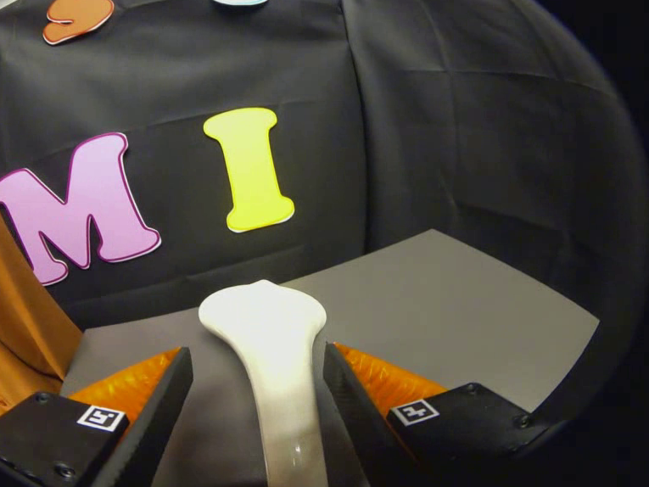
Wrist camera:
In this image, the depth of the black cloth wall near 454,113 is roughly 571 mm.
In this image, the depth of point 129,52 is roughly 346 mm.
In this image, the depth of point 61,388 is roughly 144 mm.
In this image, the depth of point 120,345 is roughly 214 mm.
